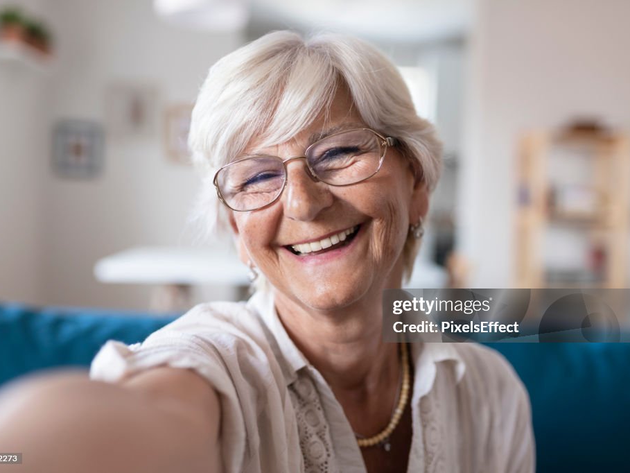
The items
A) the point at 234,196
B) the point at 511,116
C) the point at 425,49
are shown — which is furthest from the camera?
the point at 425,49

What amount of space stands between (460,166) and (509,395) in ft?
16.3

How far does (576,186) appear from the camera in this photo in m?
3.49

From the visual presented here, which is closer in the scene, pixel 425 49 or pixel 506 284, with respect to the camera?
pixel 506 284

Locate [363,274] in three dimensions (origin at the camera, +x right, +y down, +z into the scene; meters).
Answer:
(0.05, 0.04, 0.53)

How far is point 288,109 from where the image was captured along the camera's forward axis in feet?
1.64

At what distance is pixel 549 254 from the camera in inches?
145

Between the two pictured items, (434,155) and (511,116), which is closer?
(434,155)

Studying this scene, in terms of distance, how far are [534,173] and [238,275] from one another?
2.11 metres

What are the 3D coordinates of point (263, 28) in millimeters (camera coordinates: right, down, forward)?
(-496, -2006, 5327)

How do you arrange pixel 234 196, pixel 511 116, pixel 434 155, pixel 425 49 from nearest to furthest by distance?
pixel 234 196 < pixel 434 155 < pixel 511 116 < pixel 425 49

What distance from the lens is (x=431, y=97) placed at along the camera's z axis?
17.7 feet

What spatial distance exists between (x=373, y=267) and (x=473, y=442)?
269 mm

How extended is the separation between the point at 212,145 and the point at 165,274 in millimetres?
2012

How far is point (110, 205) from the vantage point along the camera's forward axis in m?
4.06

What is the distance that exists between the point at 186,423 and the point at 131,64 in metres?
4.12

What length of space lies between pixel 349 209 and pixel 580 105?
3659 mm

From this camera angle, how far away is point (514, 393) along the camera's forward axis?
695mm

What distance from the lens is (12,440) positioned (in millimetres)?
252

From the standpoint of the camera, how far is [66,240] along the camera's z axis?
4022 millimetres

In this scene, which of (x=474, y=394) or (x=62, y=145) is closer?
(x=474, y=394)

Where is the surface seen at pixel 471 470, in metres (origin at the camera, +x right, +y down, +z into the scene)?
(0.18, 0.27, 0.63)

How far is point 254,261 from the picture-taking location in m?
0.56
